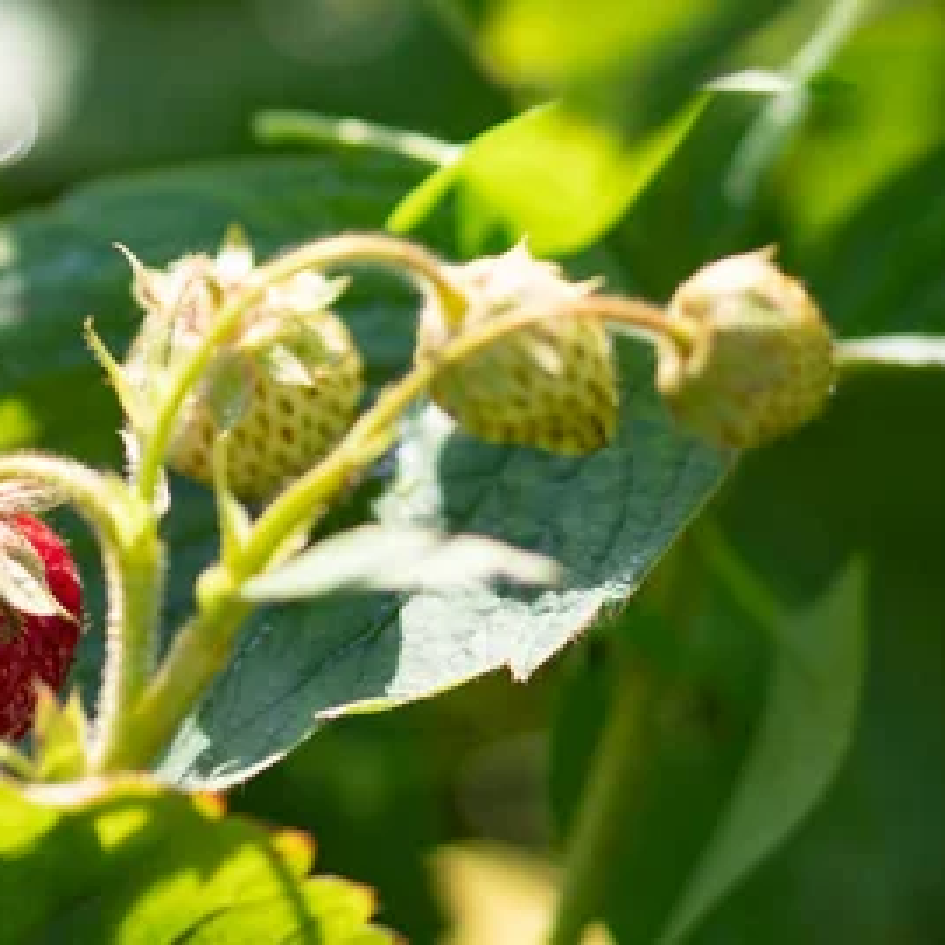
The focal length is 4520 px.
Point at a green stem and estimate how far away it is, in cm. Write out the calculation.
Pixel: (299, 516)
Opposite edges: (96, 761), (628, 299)
Span in the image = sqrt((628 - 96)**2 + (761 - 299)**2) = 705 px
Actual span ~ 4.6 cm
Depth = focal length * actual span / span in the image = 4520 * 4.6 / 705 = 29.5 cm
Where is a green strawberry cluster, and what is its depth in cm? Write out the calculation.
Pixel: (467, 358)
Opposite edges: (124, 365), (831, 351)
Span in the image = sqrt((831 - 124)**2 + (365 - 351)**2) = 707 px
Actual span ~ 4.7 cm
Depth = focal length * actual span / span in the image = 4520 * 4.7 / 707 = 30.0 cm
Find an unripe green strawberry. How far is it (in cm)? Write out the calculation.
Pixel: (253, 369)
Opposite edges: (187, 257), (309, 467)
Span in the image = sqrt((309 - 187)**2 + (467 - 257)**2) = 243 px
Actual span ~ 1.7 cm
Depth = focal length * actual span / span in the image = 4520 * 1.7 / 243 = 31.6 cm
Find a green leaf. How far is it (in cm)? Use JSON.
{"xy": [428, 491], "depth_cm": 34.0}
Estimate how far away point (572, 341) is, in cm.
30.4
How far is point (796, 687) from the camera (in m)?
0.366
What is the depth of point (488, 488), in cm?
33.6
